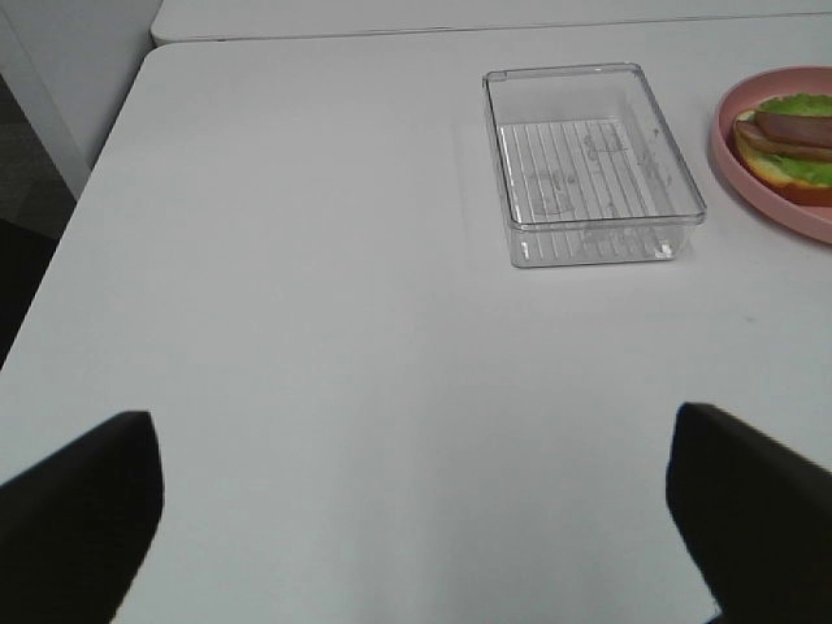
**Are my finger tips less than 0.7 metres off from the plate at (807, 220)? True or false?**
true

